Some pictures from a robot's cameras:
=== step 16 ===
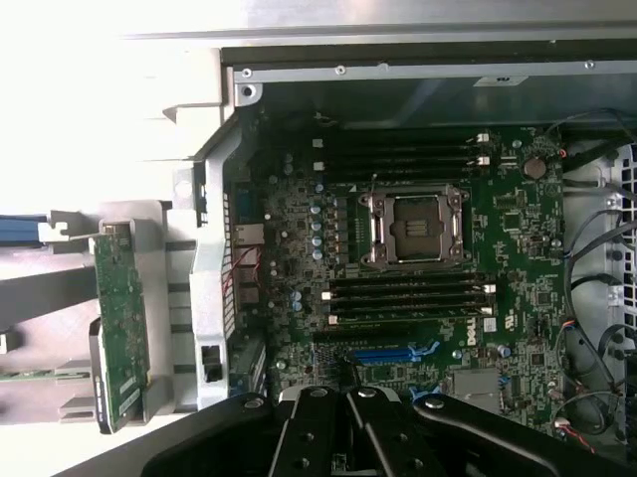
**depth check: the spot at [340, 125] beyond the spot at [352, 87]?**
yes

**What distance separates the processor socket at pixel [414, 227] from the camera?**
36.0 cm

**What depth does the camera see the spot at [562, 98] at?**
28.3 cm

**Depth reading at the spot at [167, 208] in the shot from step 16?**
37.5 cm

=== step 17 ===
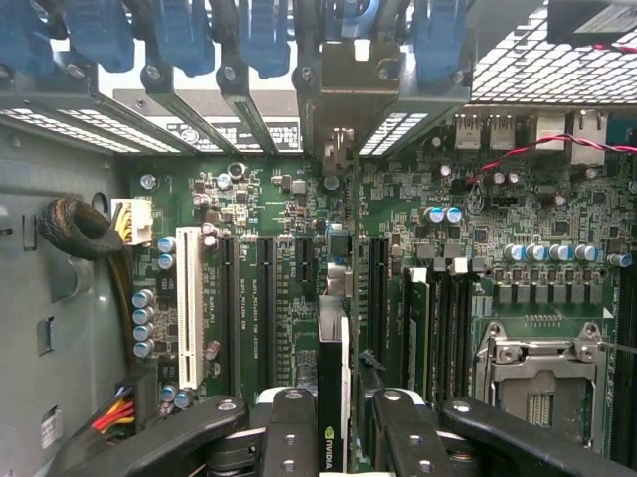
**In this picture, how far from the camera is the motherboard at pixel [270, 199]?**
21.5 cm

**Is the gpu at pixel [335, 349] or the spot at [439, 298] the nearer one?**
the gpu at pixel [335, 349]

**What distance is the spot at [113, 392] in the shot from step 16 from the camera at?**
30.2 cm

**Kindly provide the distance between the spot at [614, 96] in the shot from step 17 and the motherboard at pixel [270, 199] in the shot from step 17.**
16.7 cm

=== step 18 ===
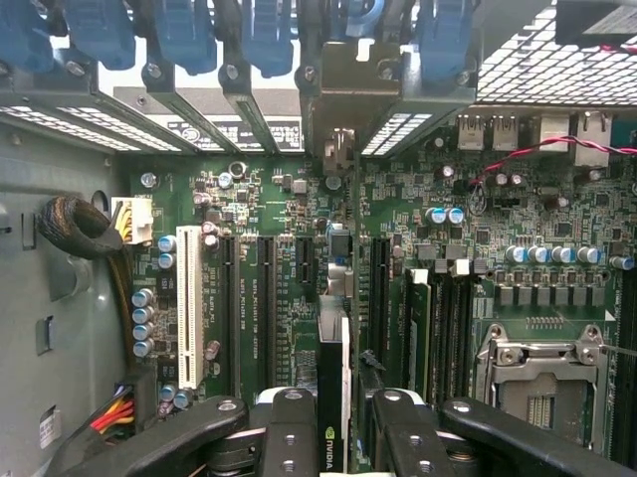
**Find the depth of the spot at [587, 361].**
21.9 cm

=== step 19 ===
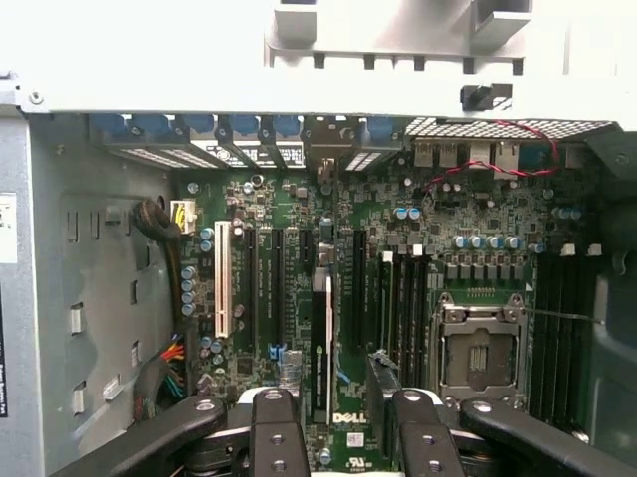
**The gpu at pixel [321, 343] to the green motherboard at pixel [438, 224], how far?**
13.6 cm

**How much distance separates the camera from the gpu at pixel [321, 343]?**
22.6 cm

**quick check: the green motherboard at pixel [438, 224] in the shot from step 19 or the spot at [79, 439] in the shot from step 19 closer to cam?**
the spot at [79, 439] in the shot from step 19

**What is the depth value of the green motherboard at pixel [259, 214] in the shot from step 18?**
21.4 cm

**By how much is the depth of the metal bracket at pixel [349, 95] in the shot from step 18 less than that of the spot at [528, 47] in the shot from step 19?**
20.8 cm

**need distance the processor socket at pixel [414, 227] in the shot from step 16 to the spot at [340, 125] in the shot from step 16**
11.4 cm

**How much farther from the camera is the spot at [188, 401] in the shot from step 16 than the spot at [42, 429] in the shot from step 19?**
21.9 cm

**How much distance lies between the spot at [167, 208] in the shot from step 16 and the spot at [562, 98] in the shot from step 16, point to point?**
34.4 cm

